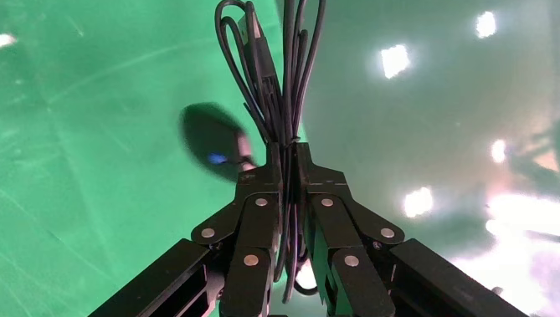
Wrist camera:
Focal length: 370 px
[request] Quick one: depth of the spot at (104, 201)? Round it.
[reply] 13 in
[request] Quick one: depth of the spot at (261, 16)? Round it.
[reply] 16 in
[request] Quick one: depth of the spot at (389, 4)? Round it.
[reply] 20 in
